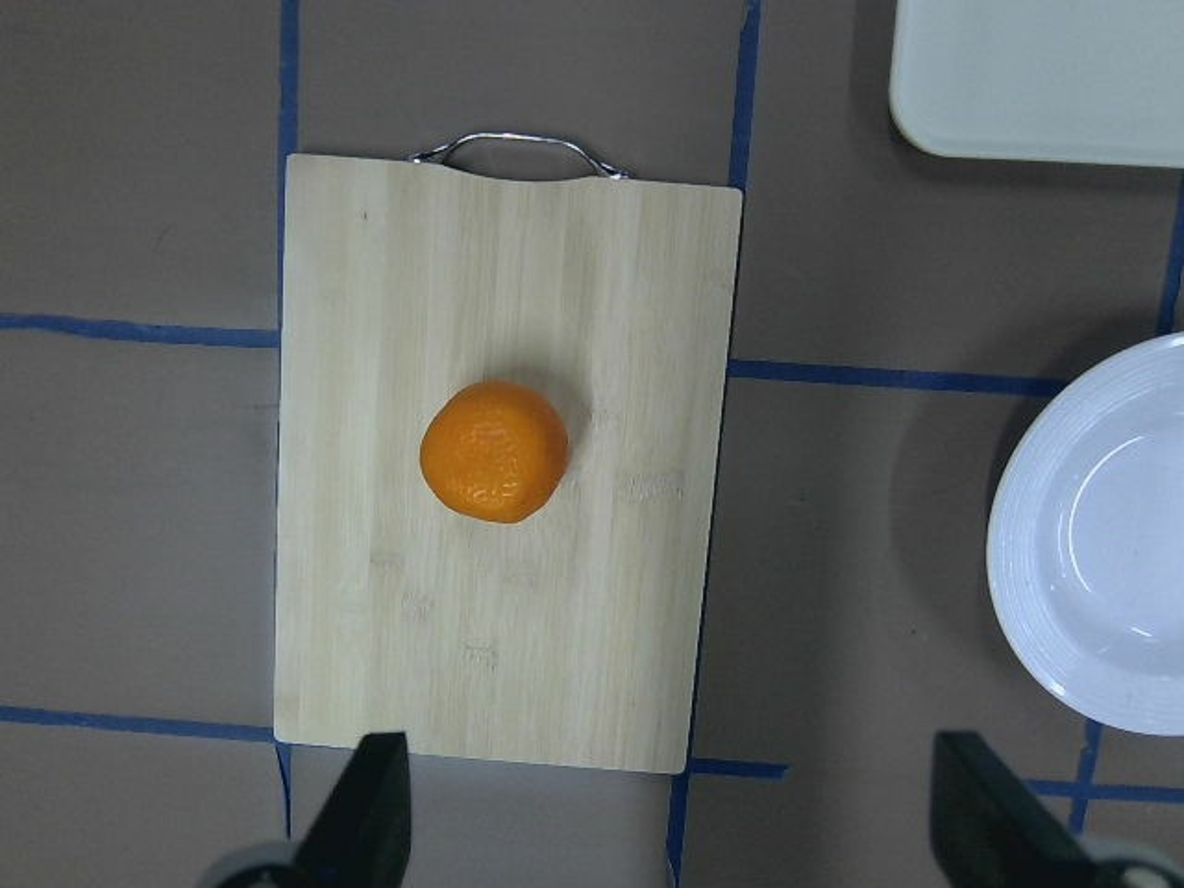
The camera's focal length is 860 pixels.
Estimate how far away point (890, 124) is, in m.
0.455
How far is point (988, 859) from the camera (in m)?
0.123
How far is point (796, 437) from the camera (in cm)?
48.1
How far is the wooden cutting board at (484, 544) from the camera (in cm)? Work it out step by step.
True span ≈ 32.4 cm
Opposite edges: (468, 755), (514, 181)
Span in pixels = √((514 − 468)² + (755 − 181)²) = 576 px
Depth = focal length × true span / span in pixels = 860 × 32.4 / 576 = 48.4 cm
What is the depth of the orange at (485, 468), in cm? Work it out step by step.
True span ≈ 6.8 cm
Opposite edges: (464, 512), (526, 388)
Span in pixels = √((526 − 464)² + (512 − 388)²) = 139 px
Depth = focal length × true span / span in pixels = 860 × 6.8 / 139 = 42.1 cm
